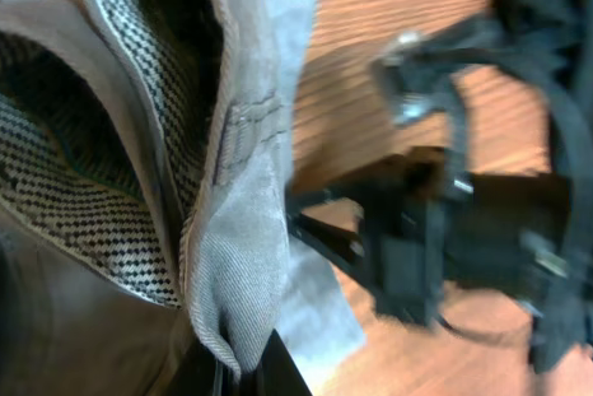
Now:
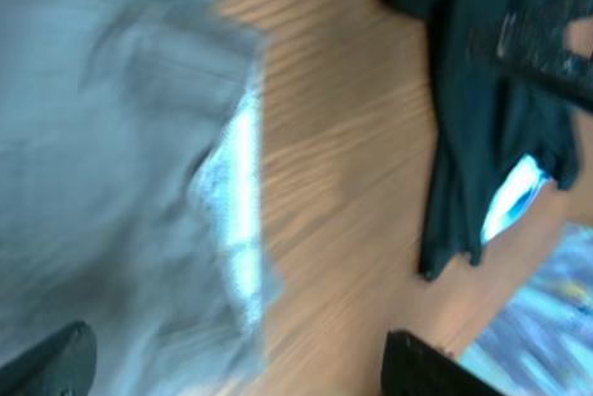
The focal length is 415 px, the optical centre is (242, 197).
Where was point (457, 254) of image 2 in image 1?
[576, 345]
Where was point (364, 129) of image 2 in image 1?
hidden
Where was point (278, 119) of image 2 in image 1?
hidden
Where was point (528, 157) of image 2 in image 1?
out of view
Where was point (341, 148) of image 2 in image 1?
hidden
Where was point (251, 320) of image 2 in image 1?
hidden
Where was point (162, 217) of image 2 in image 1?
hidden
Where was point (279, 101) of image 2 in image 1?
hidden
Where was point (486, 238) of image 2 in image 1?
out of view
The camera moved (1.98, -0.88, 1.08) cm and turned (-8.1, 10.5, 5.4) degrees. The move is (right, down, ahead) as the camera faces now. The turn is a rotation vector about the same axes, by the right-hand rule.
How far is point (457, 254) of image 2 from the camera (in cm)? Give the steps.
Same point in image 1: (576, 345)
Lens distortion: too large to triangulate
Depth by eye ≈ 50.6 cm
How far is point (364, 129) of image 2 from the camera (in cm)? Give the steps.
Same point in image 1: hidden, so can't triangulate
Depth by eye ≈ 35.9 cm
